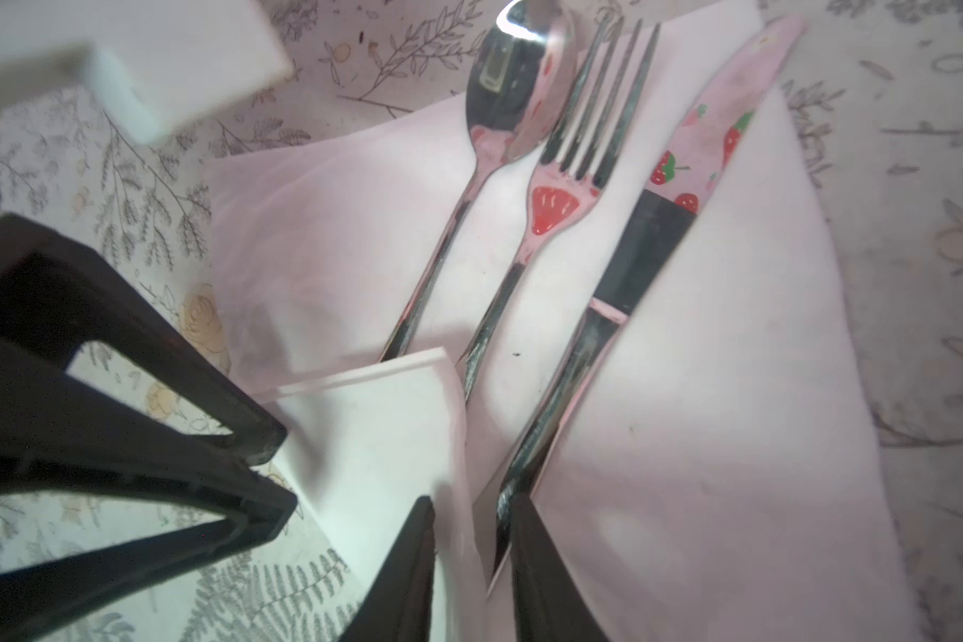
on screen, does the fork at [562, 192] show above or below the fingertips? In the frame, the fork at [562, 192] is above the fingertips.
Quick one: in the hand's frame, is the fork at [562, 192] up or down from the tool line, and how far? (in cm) In the gripper's frame, the vertical correction needed to align with the fork at [562, 192] is 6.8 centimeters up.
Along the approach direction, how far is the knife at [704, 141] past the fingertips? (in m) Along the tool axis, the knife at [704, 141] sits beyond the tool tip by 0.052 meters.
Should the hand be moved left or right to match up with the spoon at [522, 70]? For alignment with the spoon at [522, 70], the direction of travel is right.
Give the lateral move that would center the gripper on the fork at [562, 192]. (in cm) For the fingers to line up with the fork at [562, 192], the hand should shift 3.0 centimeters to the right.
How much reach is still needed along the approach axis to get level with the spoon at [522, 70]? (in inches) The forward offset of the spoon at [522, 70] from the gripper's fingertips along the tool axis is 2.5 inches.
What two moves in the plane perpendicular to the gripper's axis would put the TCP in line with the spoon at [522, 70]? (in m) To line the gripper up with the spoon at [522, 70] in its own frame, it should move 0.016 meters to the right and 0.100 meters up.
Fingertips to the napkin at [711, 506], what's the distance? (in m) The straight-line distance between the gripper tips and the napkin at [711, 506] is 0.063 meters.
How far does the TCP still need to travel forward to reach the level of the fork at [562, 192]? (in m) For the fingertips to be even with the fork at [562, 192], the arm must advance 0.057 meters.
